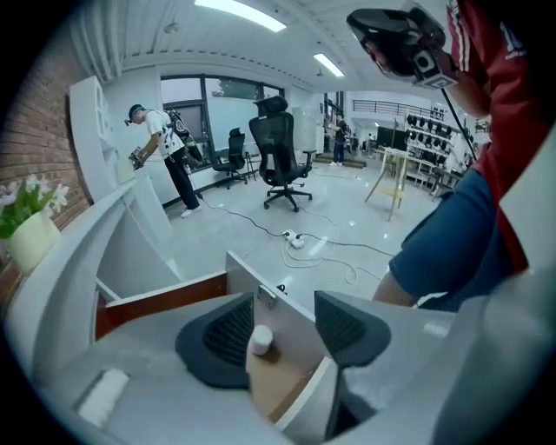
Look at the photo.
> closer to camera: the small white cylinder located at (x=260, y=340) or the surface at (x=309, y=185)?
the small white cylinder located at (x=260, y=340)
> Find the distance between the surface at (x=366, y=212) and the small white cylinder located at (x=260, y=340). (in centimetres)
166.6 cm
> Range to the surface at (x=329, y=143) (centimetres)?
453.2 cm
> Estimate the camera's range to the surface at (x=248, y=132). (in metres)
2.893 m
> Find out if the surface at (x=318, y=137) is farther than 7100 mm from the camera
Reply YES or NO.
NO
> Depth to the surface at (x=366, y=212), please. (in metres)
1.419 m
